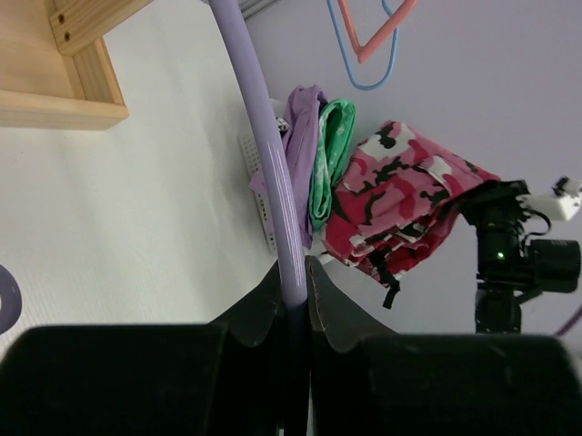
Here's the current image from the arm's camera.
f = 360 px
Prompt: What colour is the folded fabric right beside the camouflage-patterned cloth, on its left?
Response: Green

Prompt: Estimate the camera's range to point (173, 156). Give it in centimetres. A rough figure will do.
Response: roughly 58 cm

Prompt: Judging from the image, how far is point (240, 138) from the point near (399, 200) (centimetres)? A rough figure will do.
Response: roughly 37 cm

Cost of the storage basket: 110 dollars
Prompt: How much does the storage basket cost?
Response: The storage basket costs 110 dollars.

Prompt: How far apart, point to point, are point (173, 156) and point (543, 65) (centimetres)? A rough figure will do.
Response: roughly 73 cm

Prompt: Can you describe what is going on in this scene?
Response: A black gripper at the bottom of the view is at a long, curved purple piece that runs up through the middle of the photo. Beyond it, folded fabrics and a pink camouflage-patterned cloth sit by a white basket on a pale surface, with another robot arm at the cloth on the right. Part of a light wooden frame or box shows at the top left.

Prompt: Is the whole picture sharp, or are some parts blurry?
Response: The picture is a little soft, and the robot arm at the right looks blurry.

